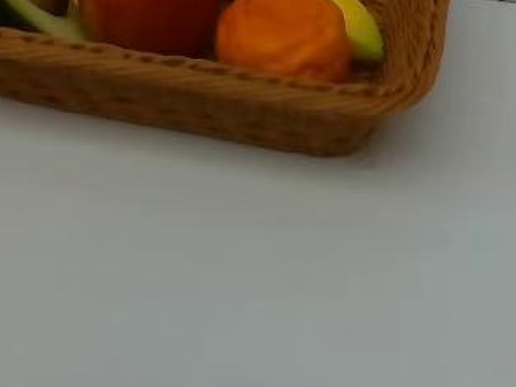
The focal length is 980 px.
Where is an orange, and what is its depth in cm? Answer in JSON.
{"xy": [287, 31], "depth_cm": 52.5}
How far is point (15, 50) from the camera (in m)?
0.505
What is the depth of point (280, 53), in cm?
52.0
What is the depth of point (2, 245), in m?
0.504
